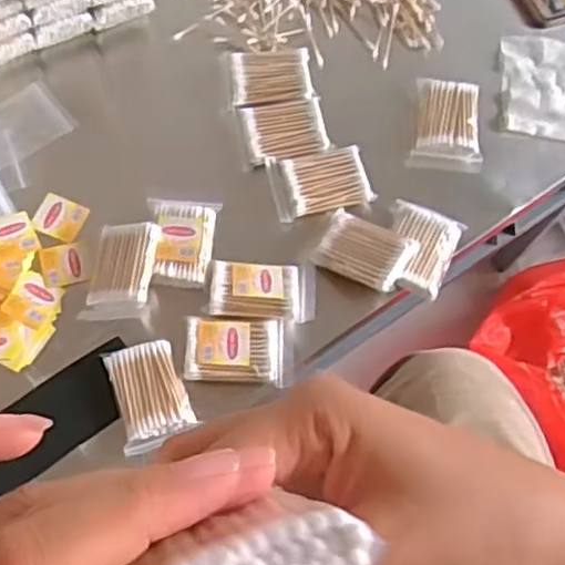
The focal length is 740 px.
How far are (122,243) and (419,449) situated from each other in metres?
0.457

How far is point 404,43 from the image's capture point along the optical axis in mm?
770

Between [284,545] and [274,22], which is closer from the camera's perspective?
[284,545]

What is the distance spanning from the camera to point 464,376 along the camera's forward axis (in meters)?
0.653

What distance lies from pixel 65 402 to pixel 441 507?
43.6 centimetres

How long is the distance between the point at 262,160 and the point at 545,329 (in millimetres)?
565

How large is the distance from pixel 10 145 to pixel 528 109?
0.489 meters

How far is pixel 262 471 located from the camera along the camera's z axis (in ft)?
0.569

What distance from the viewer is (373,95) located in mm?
720

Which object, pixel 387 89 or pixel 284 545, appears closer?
pixel 284 545

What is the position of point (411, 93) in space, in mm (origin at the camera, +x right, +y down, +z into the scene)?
(119, -176, 726)

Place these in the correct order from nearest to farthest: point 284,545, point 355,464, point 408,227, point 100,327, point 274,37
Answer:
point 284,545 < point 355,464 < point 100,327 < point 408,227 < point 274,37

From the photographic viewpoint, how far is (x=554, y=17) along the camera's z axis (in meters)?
0.792

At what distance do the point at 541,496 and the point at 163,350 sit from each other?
1.384ft

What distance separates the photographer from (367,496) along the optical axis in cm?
20.6

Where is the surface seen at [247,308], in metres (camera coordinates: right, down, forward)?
(-0.030, 0.022, 0.611)

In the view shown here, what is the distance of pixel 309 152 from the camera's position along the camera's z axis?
689 mm

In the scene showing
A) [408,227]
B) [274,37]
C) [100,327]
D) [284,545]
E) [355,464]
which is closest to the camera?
[284,545]

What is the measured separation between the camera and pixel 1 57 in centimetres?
68.5

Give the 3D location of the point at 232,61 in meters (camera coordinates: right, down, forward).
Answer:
(-0.050, -0.210, 0.725)

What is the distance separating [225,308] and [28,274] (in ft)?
0.575

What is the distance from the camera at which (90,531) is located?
0.438 feet

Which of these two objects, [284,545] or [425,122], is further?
[425,122]
